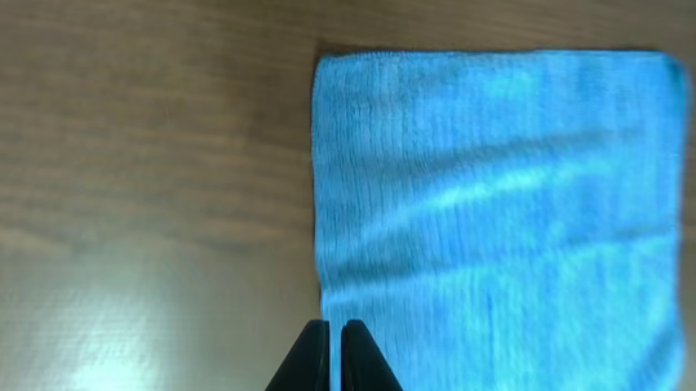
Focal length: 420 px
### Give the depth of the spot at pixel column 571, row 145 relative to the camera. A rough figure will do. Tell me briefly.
Looks like 32 centimetres.

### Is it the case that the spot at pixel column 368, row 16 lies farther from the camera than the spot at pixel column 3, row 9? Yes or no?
Yes.

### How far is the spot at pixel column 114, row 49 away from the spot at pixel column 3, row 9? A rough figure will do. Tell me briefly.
They're about 5 centimetres apart.

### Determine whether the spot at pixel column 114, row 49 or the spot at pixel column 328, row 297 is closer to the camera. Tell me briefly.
It's the spot at pixel column 114, row 49.

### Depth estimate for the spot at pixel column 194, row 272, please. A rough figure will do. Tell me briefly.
Around 24 centimetres.

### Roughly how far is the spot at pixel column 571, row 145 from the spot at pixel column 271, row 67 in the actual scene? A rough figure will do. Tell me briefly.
I get 23 centimetres.

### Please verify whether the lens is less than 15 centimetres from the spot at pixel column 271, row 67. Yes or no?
No.

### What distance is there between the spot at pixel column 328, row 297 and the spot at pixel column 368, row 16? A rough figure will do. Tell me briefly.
Close to 18 centimetres.

